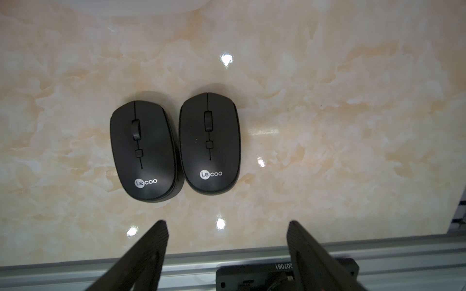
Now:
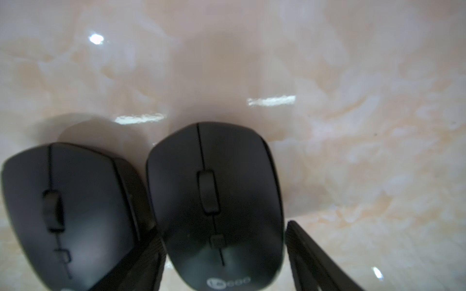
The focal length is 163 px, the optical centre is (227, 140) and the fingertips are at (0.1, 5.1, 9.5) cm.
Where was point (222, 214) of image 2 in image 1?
[213, 132]
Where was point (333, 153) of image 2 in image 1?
[269, 117]
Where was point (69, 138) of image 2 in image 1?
[142, 98]
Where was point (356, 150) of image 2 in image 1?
[279, 116]
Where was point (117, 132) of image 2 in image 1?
[166, 97]
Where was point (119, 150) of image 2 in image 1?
[165, 107]
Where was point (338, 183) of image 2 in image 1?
[274, 136]
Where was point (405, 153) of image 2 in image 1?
[304, 120]
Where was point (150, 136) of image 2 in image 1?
[181, 100]
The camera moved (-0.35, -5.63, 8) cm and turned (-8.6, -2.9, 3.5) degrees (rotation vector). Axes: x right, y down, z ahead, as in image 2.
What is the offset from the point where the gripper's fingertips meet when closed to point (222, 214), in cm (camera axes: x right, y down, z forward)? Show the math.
Match in image 1: (213, 132)
Lens distortion: small
Corrected for the turn = (213, 132) rotated by (8.6, 2.9, -3.5) degrees = (220, 108)
Disparity in y = 108 − 214 = -106 px
Pixels from centre = 108 − 140 = -32 px
Depth = (focal length × move down − pixels from centre × move ahead) / disparity = (163 × (-5.63) − (-32) × 8) / (-106) = (-917.69 − (-256)) / (-106) = -661.69 / (-106) = 6.2 cm
Right of the camera = (x − centre x) × depth / focal length = (222 − 227) × 6.2 / 163 = -0.2 cm
Down from the camera = (y − centre y) × depth / focal length = (214 − 140) × 6.2 / 163 = 2.8 cm
Offset = (right, down, depth) − fingertips = (-0.2, 2.8, 6.2) − (0.1, 5.1, 9.5) = (-0.3, -2.3, -3.3) cm
Between the fingers? no
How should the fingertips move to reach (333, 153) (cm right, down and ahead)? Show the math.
Match in image 1: (269, 117)
Lens distortion: small
Corrected for the turn = (269, 117) rotated by (8.6, 2.9, -3.5) degrees = (277, 88)
Disparity in y = 88 − 153 = -65 px
Pixels from centre = 88 − 140 = -52 px
Depth = (focal length × move down − pixels from centre × move ahead) / disparity = (163 × (-5.63) − (-52) × 8) / (-65) = (-917.69 − (-416)) / (-65) = -501.69 / (-65) = 7.7 cm
Right of the camera = (x − centre x) × depth / focal length = (333 − 227) × 7.7 / 163 = 5.0 cm
Down from the camera = (y − centre y) × depth / focal length = (153 − 140) × 7.7 / 163 = 0.6 cm
Offset = (right, down, depth) − fingertips = (5.0, 0.6, 7.7) − (0.1, 5.1, 9.5) = (4.9, -4.5, -1.8) cm
Between the fingers? no
